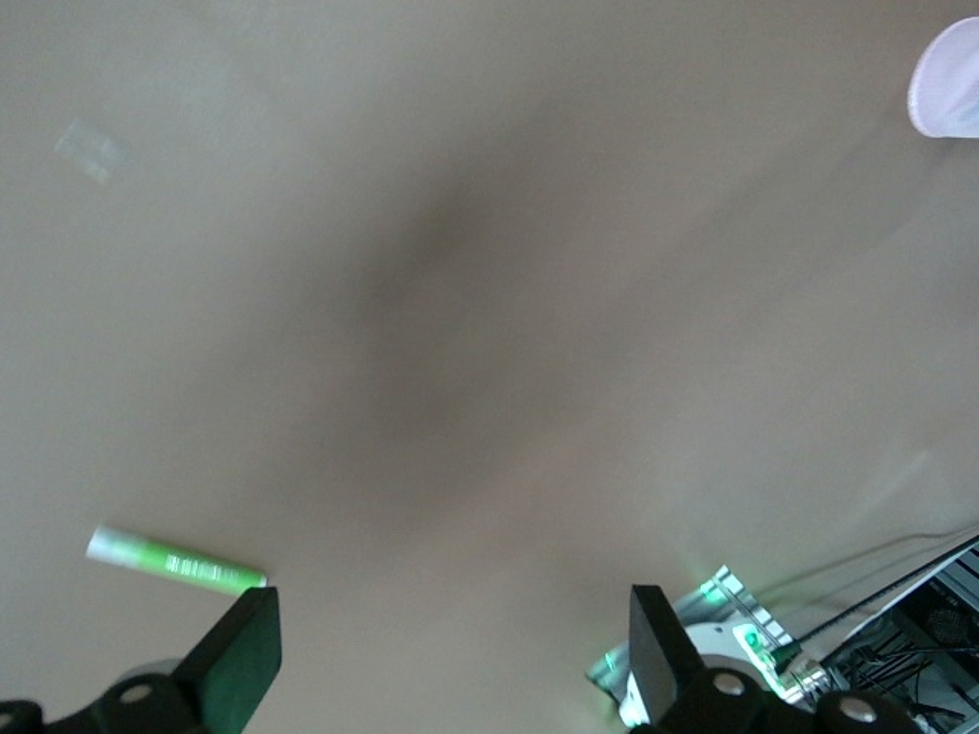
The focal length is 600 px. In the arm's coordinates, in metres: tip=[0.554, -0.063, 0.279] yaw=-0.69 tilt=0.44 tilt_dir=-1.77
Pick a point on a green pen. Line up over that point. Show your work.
Green pen: at (110, 546)
Where the gripper would land: (387, 281)
Error right in the picture ≈ -0.226 m
Error up in the picture ≈ -0.184 m
Picture right, in the arm's axes = (cos(yaw), sin(yaw)) = (cos(-0.69), sin(-0.69)) = (0.771, -0.637)
Picture up, in the arm's axes = (-sin(yaw), cos(yaw)) = (0.637, 0.771)
Move = error right · picture right + error up · picture up = -0.226 · (0.771, -0.637) + (-0.184) · (0.637, 0.771) = (-0.291, 0.002) m
Target = tip + move = (0.554, -0.063) + (-0.291, 0.002) = (0.263, -0.061) m
Length of the move = √((-0.291)² + 0.002²) = 0.291 m
Lined up before moving (within 0.02 m)? 0.291 ≥ 0.02, so no
